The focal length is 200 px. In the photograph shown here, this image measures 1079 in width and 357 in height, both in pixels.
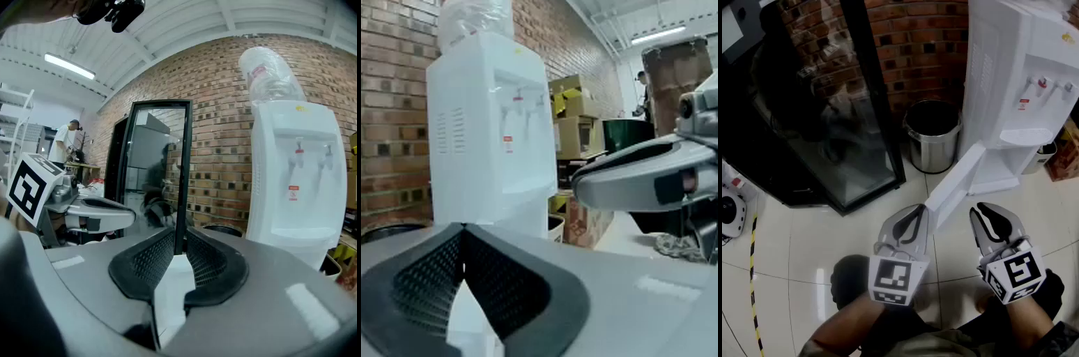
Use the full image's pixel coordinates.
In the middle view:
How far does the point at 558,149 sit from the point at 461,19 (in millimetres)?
856

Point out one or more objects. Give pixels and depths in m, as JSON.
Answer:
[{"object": "bottle", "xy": [473, 16], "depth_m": 0.404}]

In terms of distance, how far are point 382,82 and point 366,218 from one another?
0.494 m

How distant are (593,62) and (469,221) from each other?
3317 mm

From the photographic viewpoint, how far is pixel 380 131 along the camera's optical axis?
0.496 meters

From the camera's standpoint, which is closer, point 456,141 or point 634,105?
point 456,141

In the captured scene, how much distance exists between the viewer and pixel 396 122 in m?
0.540

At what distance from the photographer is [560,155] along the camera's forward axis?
1148 millimetres

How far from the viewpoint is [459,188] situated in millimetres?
480

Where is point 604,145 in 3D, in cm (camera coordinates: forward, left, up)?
(150.1, -48.0, 22.1)

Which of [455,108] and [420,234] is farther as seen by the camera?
[455,108]

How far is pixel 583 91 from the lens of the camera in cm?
106.6

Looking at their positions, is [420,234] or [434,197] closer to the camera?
[420,234]

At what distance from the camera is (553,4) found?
181.1 cm

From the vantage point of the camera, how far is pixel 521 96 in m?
0.443

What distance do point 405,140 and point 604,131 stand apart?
4.868 ft

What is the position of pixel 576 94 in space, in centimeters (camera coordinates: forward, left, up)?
(105.2, -21.9, 44.4)

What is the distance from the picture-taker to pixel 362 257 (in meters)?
0.058
